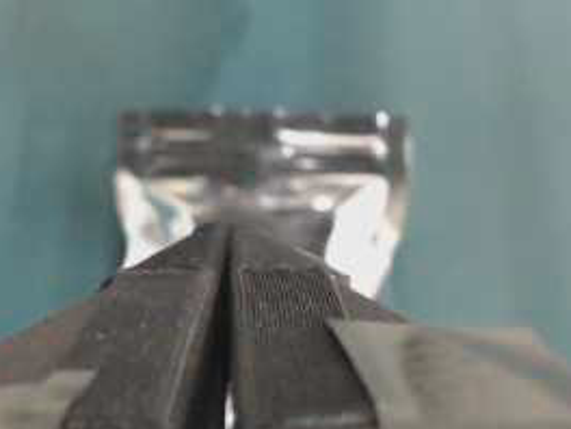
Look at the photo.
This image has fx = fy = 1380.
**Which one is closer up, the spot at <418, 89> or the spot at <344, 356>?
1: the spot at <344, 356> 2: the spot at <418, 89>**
1: the spot at <344, 356>

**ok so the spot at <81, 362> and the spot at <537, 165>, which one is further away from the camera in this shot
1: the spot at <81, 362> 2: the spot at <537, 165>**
2: the spot at <537, 165>

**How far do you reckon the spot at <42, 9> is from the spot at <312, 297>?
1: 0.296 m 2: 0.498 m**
2: 0.498 m

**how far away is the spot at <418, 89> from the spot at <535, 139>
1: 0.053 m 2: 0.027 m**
1: 0.053 m

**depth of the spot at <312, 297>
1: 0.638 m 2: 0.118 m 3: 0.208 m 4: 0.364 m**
2: 0.118 m

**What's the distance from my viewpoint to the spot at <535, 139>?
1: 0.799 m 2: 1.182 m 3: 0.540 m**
3: 0.540 m

